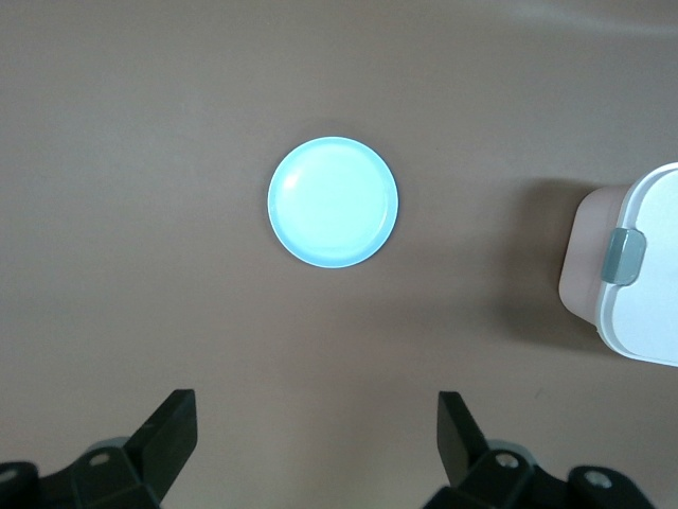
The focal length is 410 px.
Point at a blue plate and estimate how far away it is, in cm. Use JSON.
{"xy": [333, 200], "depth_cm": 59.9}
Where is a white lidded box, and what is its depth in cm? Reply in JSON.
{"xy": [649, 286], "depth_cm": 47.7}
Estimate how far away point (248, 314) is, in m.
0.624
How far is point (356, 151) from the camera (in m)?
0.584
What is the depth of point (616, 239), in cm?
47.4
